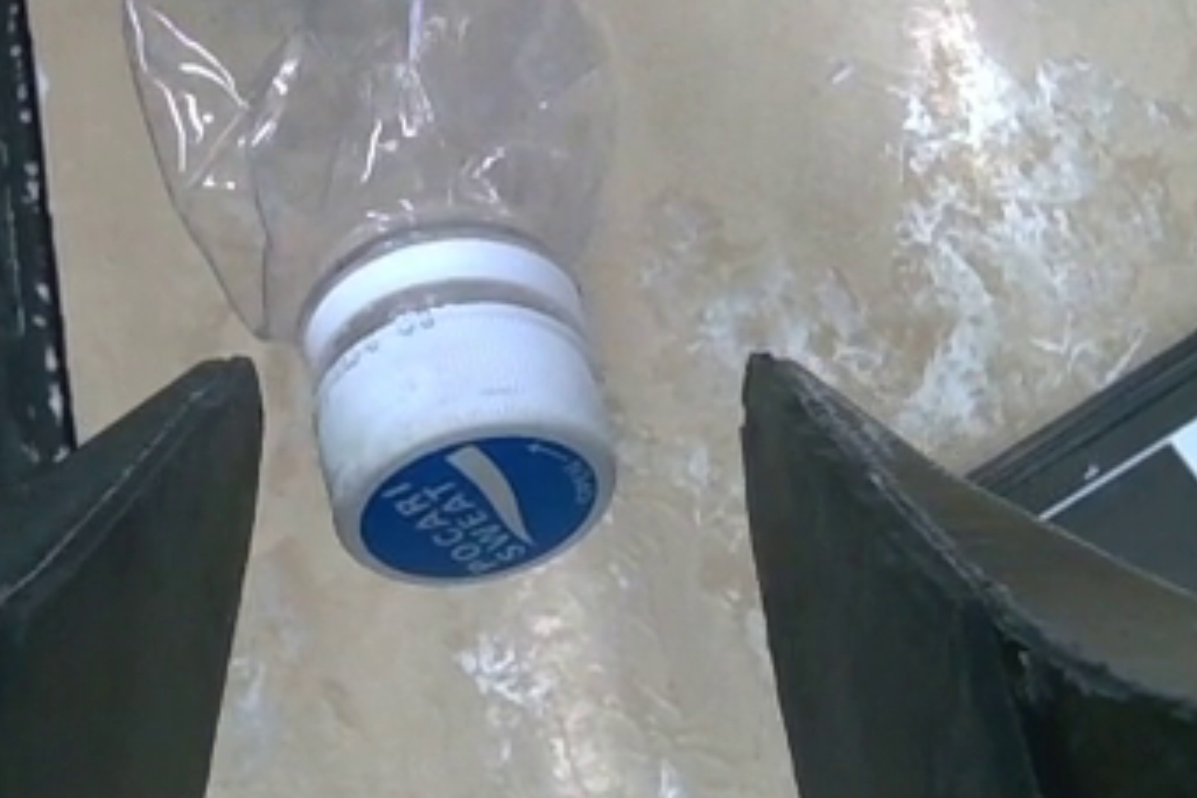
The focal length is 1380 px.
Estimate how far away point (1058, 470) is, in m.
0.31
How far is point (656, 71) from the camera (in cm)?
37.8
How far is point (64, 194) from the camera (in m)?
0.42
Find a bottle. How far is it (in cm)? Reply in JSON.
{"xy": [365, 43], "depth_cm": 15.8}
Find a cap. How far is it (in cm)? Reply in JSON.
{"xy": [460, 397], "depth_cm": 13.2}
